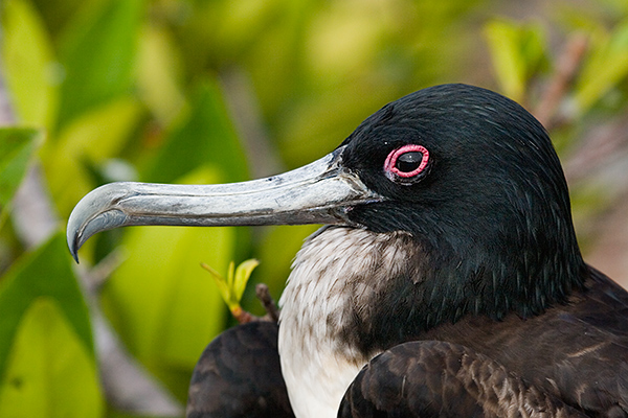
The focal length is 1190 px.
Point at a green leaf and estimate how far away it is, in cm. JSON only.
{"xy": [170, 294], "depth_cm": 43.6}
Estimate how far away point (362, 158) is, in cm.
35.4
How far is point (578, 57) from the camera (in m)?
0.484
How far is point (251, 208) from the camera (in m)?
0.350
